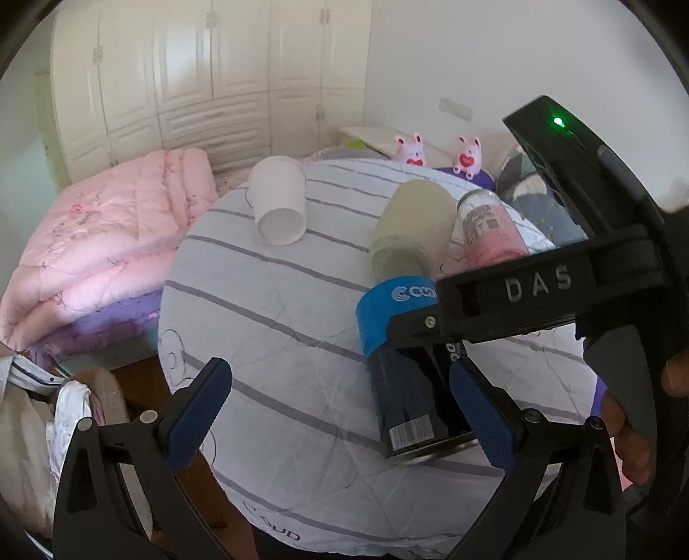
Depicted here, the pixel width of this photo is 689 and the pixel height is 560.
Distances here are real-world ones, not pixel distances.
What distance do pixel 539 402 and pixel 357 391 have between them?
16.1cm

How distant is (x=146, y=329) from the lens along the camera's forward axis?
711mm

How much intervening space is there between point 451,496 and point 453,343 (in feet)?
0.344

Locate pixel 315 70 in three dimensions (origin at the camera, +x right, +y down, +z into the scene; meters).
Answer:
(-0.177, -1.573, 1.481)

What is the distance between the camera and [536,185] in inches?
27.50

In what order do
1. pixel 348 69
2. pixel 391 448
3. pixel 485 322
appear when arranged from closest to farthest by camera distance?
pixel 485 322, pixel 391 448, pixel 348 69

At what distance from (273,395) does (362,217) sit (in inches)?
9.50

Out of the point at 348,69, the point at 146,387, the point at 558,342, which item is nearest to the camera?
the point at 558,342

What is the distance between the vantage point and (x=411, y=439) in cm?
11.0

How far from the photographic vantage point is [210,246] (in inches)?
10.74

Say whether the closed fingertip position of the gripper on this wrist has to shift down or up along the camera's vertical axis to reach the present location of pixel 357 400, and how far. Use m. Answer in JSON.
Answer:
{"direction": "down", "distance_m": 0.045}

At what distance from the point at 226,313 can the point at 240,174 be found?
1460 mm

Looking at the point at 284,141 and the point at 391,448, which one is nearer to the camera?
the point at 391,448

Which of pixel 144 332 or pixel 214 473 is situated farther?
pixel 144 332

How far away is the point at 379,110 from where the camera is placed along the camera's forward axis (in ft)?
5.627

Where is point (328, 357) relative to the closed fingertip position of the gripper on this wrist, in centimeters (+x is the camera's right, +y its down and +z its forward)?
(-0.8, 2.0, 6.1)

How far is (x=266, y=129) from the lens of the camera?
1663mm

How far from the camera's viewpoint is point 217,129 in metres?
1.486

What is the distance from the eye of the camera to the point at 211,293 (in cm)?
22.6

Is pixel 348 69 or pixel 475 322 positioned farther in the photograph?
pixel 348 69

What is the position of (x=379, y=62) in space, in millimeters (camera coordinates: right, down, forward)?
(303, -1671, 1467)

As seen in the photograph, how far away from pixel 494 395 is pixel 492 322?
0.096 feet

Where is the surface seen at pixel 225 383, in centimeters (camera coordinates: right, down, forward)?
(-4.8, 4.2, 9.9)

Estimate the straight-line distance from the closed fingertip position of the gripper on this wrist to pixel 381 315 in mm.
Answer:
42

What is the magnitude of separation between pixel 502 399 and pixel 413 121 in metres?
1.851

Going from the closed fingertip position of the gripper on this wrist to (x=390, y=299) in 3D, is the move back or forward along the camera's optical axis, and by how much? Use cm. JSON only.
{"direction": "forward", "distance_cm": 3.2}

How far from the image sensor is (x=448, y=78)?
3.553 feet
